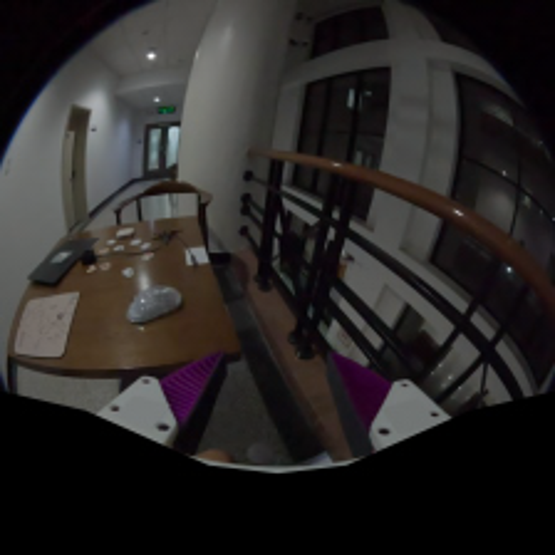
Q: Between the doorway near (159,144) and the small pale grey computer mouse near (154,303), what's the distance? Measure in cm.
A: 720.7
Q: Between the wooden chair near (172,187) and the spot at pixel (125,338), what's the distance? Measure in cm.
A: 136.3
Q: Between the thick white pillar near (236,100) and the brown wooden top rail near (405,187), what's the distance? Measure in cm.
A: 151.1
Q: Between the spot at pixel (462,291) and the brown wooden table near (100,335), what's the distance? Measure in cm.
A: 388.3
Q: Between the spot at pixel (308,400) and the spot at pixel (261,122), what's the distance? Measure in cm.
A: 193.1
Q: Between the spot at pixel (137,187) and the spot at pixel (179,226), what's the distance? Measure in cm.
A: 615.7
